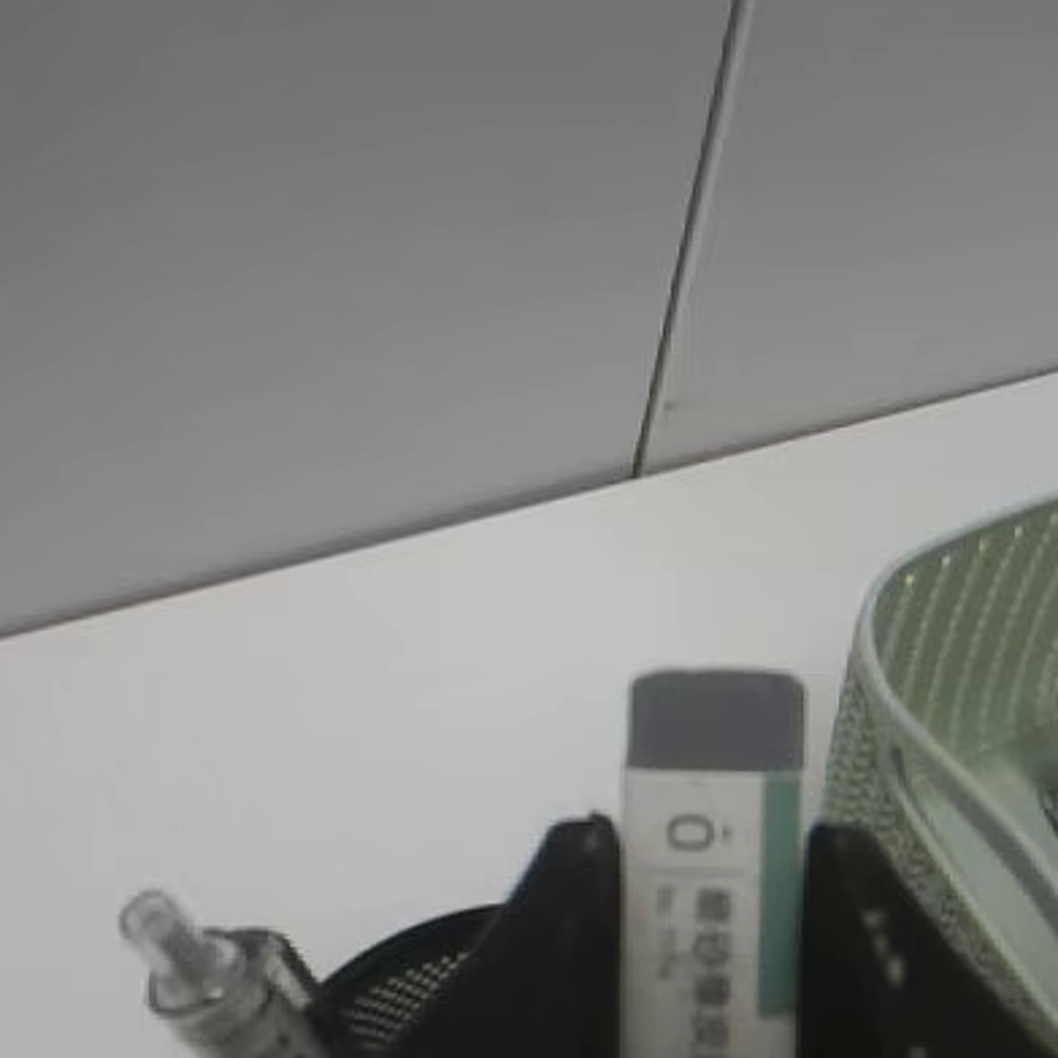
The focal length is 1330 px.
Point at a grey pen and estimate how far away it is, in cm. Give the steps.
Pixel: (225, 994)
Opposite edges: (188, 1041), (283, 952)
Size in pixels = sqrt((283 - 188)^2 + (1041 - 952)^2) = 130 px
Actual size ≈ 1.4 cm
Depth = focal length * actual size / size in pixels = 1330 * 1.4 / 130 = 14.3 cm
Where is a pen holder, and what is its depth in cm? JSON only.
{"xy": [388, 986], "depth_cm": 17.9}
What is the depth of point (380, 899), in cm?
29.1
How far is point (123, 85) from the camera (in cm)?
25.0
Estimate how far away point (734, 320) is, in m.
0.385
